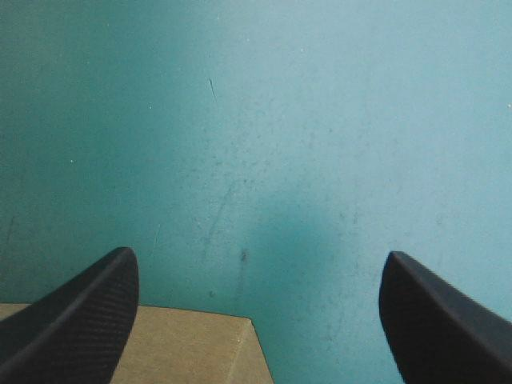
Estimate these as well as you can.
How big is the sideways gap from the hand to the bare teal-green cover seen at (280, 120), and which way? Measure in cm.
Answer:
right: 2cm
if the hand moves 50cm straight ahead, does it still fall short of the bare teal-green cover seen at (280, 120)
a: No b: Yes
Answer:
a: No
